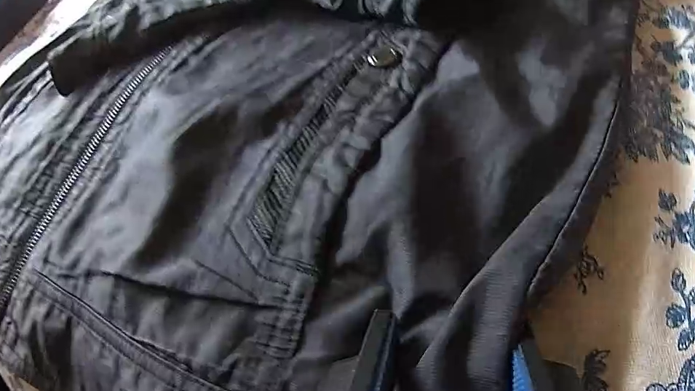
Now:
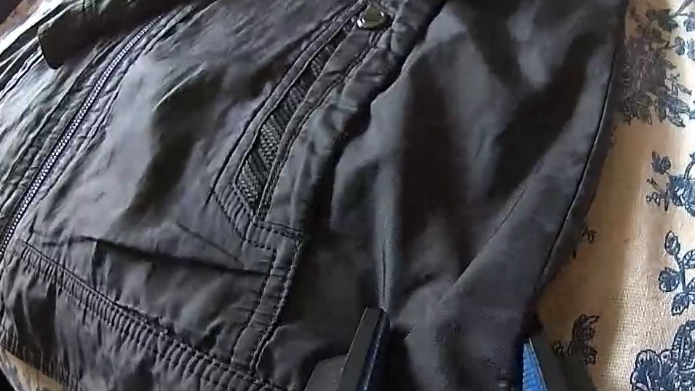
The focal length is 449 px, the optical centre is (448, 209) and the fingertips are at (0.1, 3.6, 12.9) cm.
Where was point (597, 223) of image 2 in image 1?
[605, 258]
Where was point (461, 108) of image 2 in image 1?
[471, 144]
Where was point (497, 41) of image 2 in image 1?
[503, 74]
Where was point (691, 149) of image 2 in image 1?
out of view
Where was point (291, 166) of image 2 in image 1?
[304, 203]
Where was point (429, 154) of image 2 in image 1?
[439, 188]
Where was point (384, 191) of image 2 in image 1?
[394, 224]
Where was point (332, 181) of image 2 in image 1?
[344, 217]
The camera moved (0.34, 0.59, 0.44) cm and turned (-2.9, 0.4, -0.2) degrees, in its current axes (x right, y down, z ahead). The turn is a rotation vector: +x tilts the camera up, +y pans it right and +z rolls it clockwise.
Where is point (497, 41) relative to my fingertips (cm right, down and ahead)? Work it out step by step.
In image 1: (503, 74)
Lens distortion: too large to triangulate
Depth: about 17.7 cm
Right of the camera: about 2.1 cm
Down from the camera: about -7.0 cm
Offset = (right, down, depth) - fingertips = (2.1, -7.0, 17.7) - (0.1, 3.6, 12.9) = (2.0, -10.6, 4.8) cm
Would the fingertips close on that exact spot? no
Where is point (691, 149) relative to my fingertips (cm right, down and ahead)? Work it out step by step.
In image 1: out of view, so can't triangulate
Depth: about 15.6 cm
Right of the camera: about 9.6 cm
Down from the camera: about -2.3 cm
Offset = (right, down, depth) - fingertips = (9.6, -2.3, 15.6) - (0.1, 3.6, 12.9) = (9.5, -5.9, 2.7) cm
Would the fingertips close on that exact spot? no
